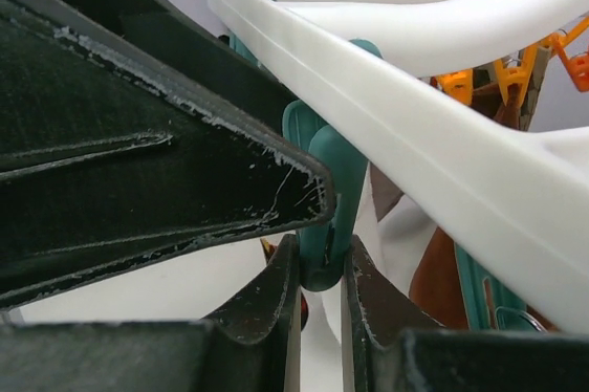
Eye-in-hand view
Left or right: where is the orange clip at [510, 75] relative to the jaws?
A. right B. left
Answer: A.
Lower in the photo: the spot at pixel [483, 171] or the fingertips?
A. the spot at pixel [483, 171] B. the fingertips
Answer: B.
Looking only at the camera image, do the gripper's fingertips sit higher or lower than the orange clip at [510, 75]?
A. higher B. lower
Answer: B.
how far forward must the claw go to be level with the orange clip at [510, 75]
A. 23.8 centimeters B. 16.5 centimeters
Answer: B.
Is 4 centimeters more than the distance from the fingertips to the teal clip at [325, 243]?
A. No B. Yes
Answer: B.
